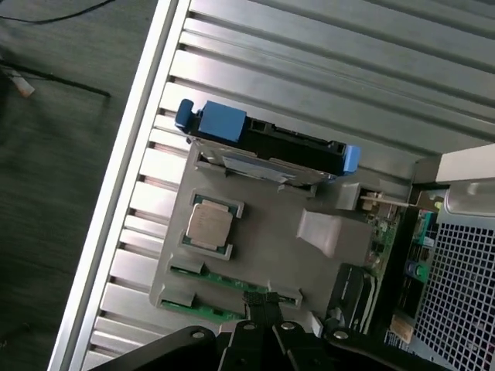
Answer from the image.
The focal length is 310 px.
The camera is 35 cm above the work surface.
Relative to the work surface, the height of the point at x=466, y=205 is 8 cm.
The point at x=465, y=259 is 10 cm above the work surface.
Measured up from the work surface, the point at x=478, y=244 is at 11 cm.
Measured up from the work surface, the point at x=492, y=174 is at 12 cm.
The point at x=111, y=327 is 0 cm above the work surface.
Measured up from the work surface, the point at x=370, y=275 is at 7 cm.
